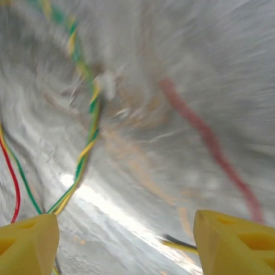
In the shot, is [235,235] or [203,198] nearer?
[235,235]

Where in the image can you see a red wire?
(9, 164)

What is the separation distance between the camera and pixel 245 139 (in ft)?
0.462

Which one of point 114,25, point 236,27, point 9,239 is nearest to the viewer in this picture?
point 9,239

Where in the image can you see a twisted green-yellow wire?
[85,149]

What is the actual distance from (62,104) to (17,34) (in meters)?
0.080

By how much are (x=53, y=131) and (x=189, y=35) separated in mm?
126

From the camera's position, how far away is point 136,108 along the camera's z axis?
161 mm

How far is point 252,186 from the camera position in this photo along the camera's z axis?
140 mm

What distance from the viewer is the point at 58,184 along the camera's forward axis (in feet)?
0.600

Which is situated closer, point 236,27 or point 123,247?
point 236,27

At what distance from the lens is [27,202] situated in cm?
19.4

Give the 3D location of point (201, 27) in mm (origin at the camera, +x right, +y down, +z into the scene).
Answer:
(41, -71, 146)

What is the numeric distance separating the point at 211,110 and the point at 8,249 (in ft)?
0.424

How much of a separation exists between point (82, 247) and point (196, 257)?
0.088 metres

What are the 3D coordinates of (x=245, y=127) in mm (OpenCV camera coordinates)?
(66, -6, 141)

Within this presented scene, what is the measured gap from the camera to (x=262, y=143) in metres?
0.138

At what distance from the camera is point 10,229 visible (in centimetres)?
7.3

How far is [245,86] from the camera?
5.51 inches
